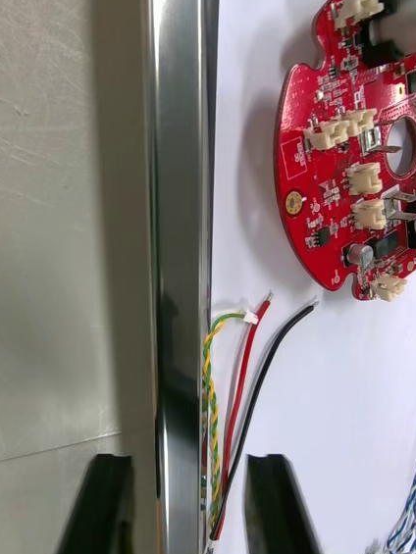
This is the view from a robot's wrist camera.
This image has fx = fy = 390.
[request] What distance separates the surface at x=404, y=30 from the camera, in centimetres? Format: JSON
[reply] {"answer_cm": 10.0}
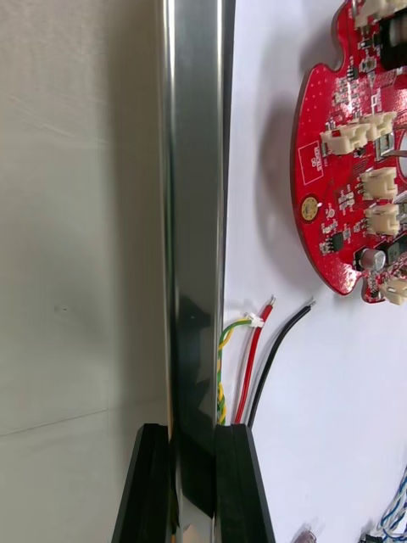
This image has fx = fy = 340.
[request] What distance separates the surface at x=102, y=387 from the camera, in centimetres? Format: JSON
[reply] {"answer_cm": 12.2}
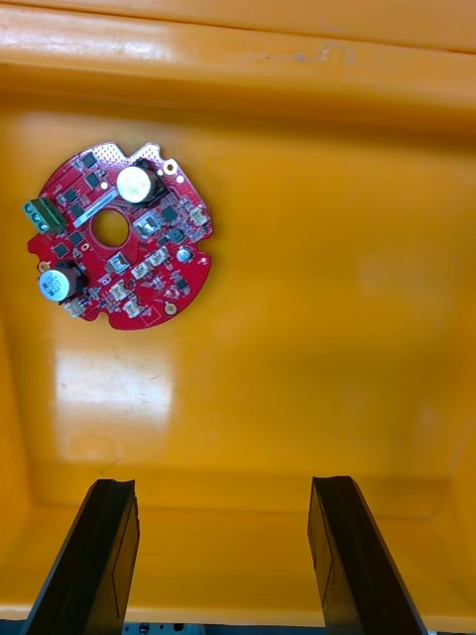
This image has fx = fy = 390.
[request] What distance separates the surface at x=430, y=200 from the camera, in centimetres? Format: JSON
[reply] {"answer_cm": 19.7}
